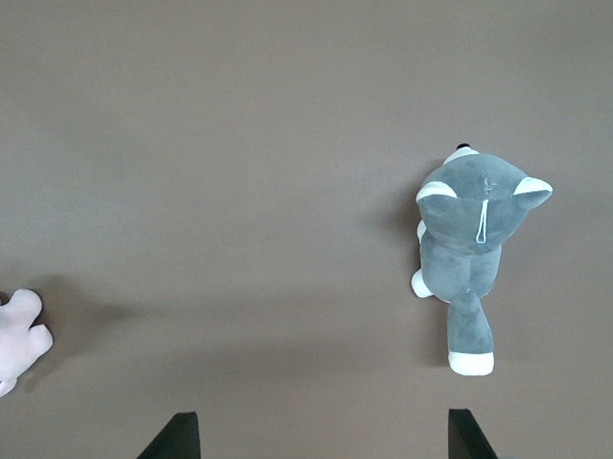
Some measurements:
wrist cam up-down from the gripper axis to the grey husky plush at (x=474, y=199)	3.7 inches up
fingertip plane to the grey husky plush at (x=474, y=199)	11.0 inches
lateral gap from the jaws to the grey husky plush at (x=474, y=199)	5.4 inches right
